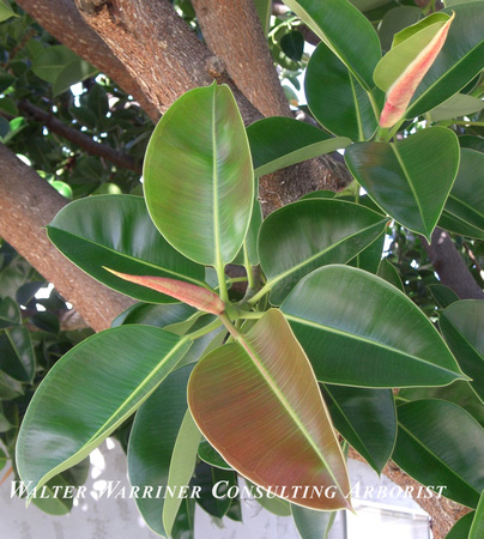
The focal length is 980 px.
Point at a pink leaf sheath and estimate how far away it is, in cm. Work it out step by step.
Pixel: (179, 291)
Edge pixels: (104, 267), (224, 306)
Apparent span = √((224 − 104)² + (306 − 267)²) = 126 px
Physical span ≈ 11.8 cm
Distance from the camera = focal length × physical span / apparent span = 980 × 11.8 / 126 = 91.8 cm
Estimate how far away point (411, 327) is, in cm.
91.8
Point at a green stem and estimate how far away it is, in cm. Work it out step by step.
Pixel: (248, 267)
Edge pixels: (243, 242), (252, 289)
Apparent span = √((252 − 243)² + (289 − 242)²) = 48 px
Physical span ≈ 5.2 cm
Distance from the camera = focal length × physical span / apparent span = 980 × 5.2 / 48 = 106.2 cm
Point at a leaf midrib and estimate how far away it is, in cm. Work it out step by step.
Pixel: (367, 341)
Edge pixels: (284, 313), (458, 373)
Apparent span = √((458 − 284)² + (373 − 313)²) = 184 px
Physical span ≈ 17.9 cm
Distance from the camera = focal length × physical span / apparent span = 980 × 17.9 / 184 = 95.3 cm
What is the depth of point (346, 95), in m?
1.16
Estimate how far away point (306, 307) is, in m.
0.96
